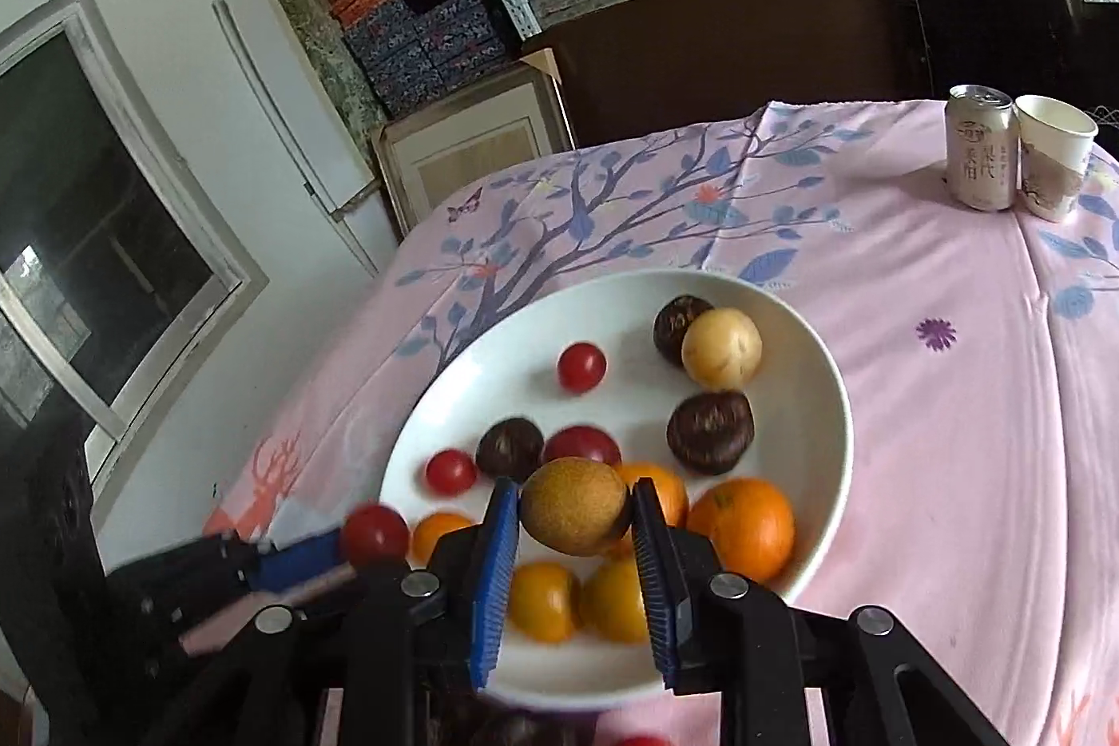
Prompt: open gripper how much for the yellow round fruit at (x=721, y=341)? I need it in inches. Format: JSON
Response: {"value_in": 1.6}

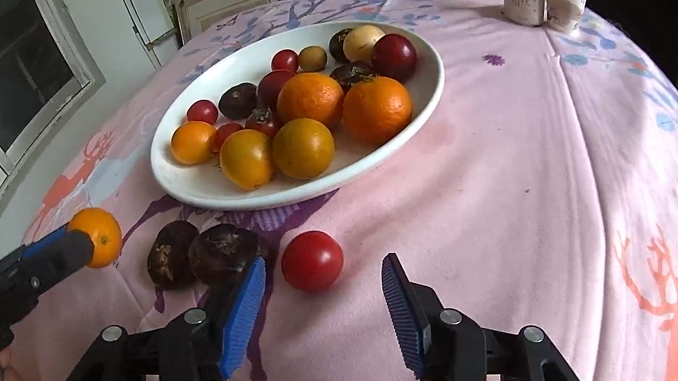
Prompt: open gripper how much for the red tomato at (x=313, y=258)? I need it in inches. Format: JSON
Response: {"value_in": 1.2}

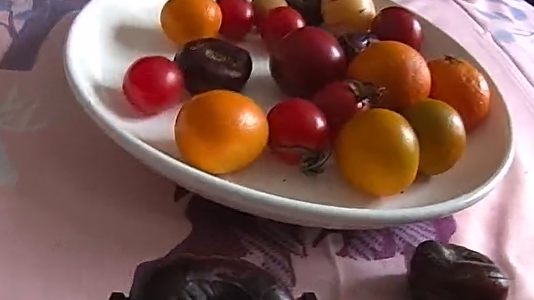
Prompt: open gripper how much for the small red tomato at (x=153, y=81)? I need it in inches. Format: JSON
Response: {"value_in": 1.2}

